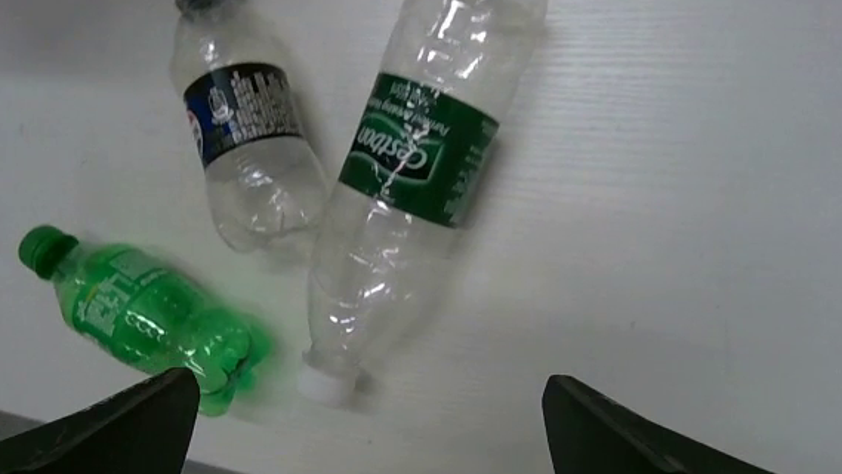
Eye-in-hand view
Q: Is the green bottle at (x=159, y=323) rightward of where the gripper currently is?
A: No
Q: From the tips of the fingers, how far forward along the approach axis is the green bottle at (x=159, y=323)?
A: 11.8 centimeters
